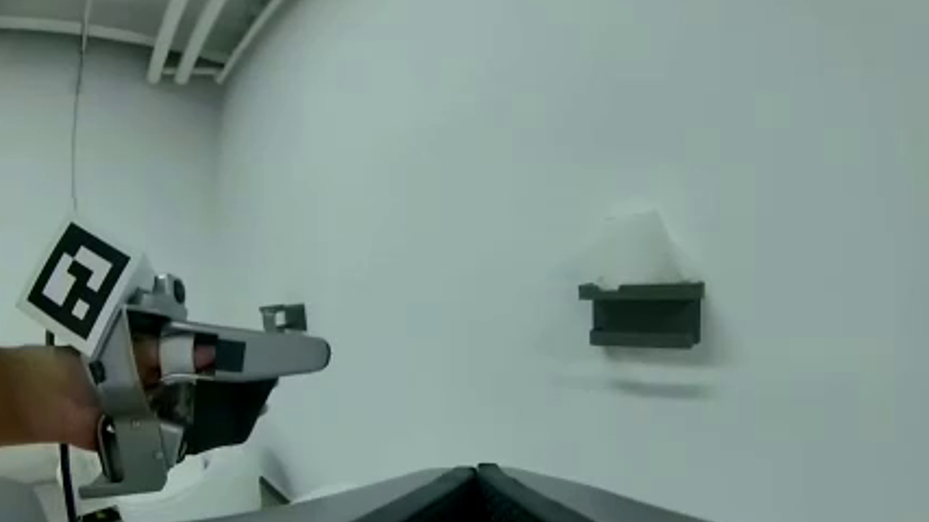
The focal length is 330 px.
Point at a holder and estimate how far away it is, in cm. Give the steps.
Location: (645, 314)
Endpoints: (592, 315), (701, 315)
Size in pixels = 701 − 592 = 109 px
Physical size ≈ 16.7 cm
Depth = focal length × physical size / size in pixels = 330 × 16.7 / 109 = 50.6 cm
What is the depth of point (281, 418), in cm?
127.0
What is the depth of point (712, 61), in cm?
37.1
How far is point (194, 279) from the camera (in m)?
1.566
